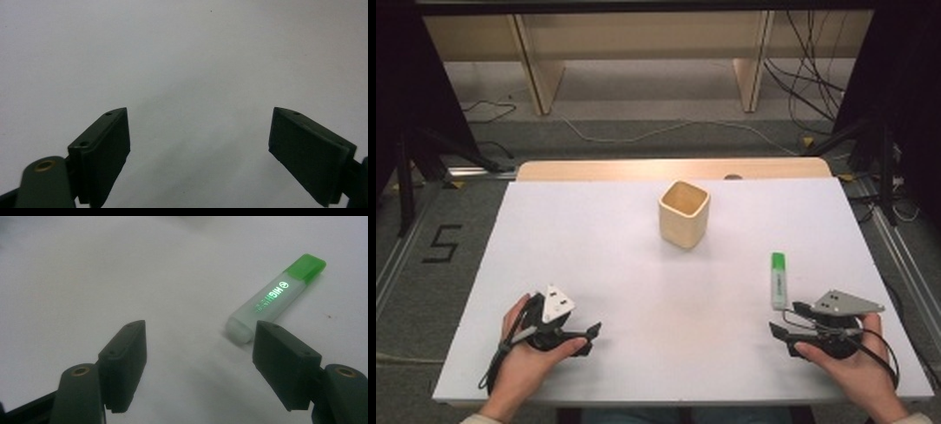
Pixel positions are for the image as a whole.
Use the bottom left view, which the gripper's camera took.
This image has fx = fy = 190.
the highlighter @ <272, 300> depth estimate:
16 cm
